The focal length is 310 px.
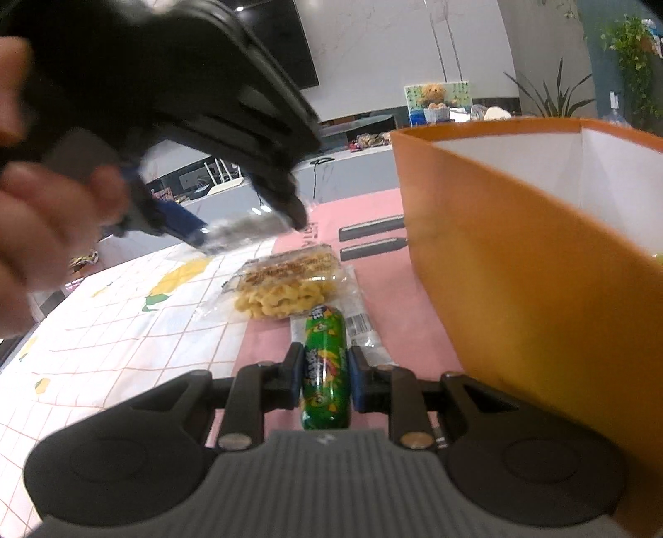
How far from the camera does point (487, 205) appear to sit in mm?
87

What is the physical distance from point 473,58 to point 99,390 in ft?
6.415

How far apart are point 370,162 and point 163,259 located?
1.121 meters

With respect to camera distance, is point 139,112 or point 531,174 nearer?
point 139,112

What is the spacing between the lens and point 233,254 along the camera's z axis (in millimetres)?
375

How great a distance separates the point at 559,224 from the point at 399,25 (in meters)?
1.756

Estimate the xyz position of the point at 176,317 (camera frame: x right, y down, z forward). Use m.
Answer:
(-0.147, 0.037, 0.277)

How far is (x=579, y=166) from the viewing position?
208 mm

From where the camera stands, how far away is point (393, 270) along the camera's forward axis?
0.828ft

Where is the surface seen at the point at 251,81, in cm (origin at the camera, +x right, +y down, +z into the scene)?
(-2.4, -6.5, 8.4)

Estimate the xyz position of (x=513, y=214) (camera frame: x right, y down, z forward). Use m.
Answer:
(0.051, -0.018, 0.072)

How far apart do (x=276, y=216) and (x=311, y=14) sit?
64.95 inches

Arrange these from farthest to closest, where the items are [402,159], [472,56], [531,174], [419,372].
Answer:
[472,56] > [531,174] > [402,159] > [419,372]

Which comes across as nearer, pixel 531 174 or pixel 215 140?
pixel 215 140

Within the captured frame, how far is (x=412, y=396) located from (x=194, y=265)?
1.210ft

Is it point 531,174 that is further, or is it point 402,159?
point 531,174

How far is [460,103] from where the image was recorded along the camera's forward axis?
1359 millimetres

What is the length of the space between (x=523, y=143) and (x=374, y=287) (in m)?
0.182

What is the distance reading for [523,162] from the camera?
0.701ft

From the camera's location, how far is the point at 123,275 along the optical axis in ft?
1.463

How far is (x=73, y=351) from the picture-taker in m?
0.272

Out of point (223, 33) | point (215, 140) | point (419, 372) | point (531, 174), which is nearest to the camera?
point (223, 33)

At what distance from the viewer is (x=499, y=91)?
1.327 m
